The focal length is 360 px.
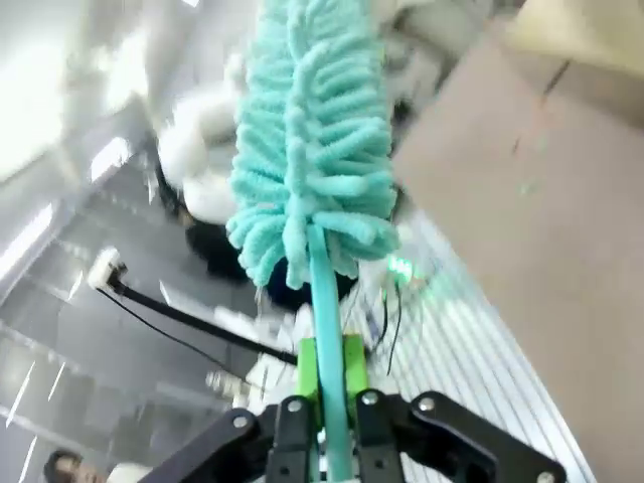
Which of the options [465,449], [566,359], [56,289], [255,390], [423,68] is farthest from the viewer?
[423,68]

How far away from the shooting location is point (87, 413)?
2029 mm

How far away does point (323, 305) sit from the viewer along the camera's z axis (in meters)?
0.146

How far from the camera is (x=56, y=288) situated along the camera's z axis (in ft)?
8.244

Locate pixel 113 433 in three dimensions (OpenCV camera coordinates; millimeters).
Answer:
(-1494, 1316, 2050)

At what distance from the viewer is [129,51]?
2803mm

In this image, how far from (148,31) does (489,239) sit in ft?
12.394

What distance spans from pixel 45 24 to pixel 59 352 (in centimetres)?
231.8

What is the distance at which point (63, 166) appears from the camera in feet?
9.164

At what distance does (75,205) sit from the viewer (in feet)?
10.481

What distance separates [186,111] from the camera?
784 mm

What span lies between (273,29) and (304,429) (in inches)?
7.88

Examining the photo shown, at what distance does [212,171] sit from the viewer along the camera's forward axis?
799 millimetres

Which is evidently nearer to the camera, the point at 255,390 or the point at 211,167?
the point at 211,167

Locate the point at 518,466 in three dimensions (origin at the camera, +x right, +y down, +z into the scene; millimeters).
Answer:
(52, 58, 74)

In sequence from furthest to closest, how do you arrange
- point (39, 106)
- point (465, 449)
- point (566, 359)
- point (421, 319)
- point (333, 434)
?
point (39, 106) > point (421, 319) > point (566, 359) > point (333, 434) > point (465, 449)

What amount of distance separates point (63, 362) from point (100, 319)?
0.534 metres

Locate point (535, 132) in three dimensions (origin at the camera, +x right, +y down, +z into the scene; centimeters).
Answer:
(41.8, -22.8, 60.4)

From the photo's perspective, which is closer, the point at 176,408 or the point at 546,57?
the point at 546,57

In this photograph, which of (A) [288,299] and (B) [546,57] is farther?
(A) [288,299]

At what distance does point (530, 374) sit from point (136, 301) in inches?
27.15

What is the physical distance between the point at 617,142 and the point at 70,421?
9.811ft

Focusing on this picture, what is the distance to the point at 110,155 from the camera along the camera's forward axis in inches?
156.36
